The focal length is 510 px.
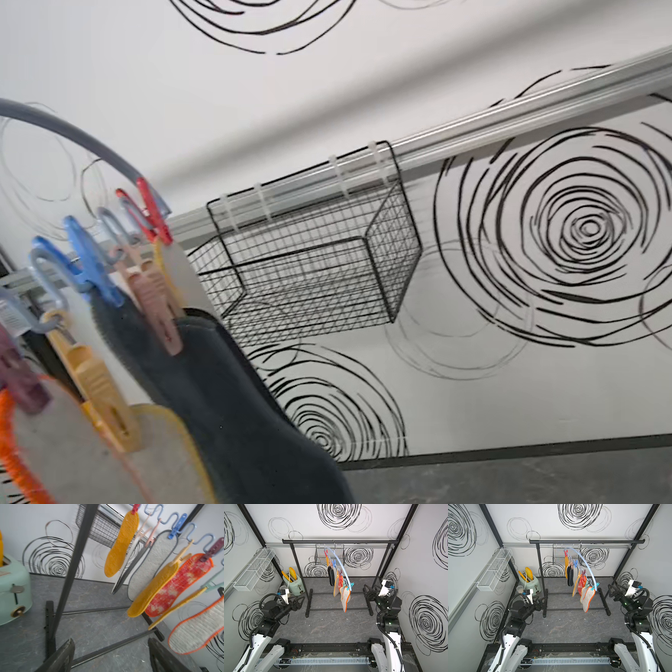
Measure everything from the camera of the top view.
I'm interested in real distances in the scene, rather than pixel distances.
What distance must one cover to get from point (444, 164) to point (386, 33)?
0.473 feet

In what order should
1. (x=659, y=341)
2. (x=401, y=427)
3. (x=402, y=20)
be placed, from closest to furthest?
(x=402, y=20) < (x=659, y=341) < (x=401, y=427)

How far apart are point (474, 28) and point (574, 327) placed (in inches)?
13.67

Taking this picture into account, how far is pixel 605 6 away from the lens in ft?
1.541

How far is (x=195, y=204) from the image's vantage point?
0.726 metres

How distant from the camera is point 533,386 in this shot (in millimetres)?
652

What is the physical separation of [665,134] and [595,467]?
353 mm

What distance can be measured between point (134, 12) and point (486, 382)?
61.1 centimetres

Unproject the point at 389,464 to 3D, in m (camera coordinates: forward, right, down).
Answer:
(0.739, 0.082, 0.297)

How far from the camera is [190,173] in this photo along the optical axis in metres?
0.708

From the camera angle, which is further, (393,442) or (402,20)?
(393,442)

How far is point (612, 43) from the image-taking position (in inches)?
18.91

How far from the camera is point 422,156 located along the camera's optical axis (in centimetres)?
55.6

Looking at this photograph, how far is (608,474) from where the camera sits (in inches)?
21.64

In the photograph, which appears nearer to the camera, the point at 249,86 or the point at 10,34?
the point at 249,86

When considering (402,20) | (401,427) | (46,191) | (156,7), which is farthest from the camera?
(46,191)

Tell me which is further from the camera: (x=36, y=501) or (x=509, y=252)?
(x=509, y=252)

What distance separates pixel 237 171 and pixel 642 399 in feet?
1.885

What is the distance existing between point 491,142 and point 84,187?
58.6cm

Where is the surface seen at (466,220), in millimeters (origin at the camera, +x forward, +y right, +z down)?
(610, 159, -34)

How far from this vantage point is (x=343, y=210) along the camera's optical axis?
2.041ft

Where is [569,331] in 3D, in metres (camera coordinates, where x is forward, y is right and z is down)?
(0.614, 0.293, 0.093)

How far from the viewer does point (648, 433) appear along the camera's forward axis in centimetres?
59.8
